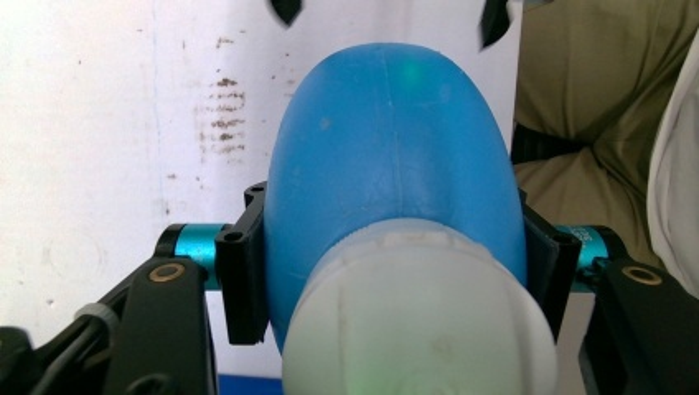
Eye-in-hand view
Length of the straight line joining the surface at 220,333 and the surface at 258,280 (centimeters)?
27.1 cm
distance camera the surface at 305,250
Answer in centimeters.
8.2 cm
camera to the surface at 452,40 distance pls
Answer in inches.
11.3 in
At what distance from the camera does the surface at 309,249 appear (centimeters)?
8.1 cm
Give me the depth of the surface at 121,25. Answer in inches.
11.8 in
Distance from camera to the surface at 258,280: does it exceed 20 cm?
No
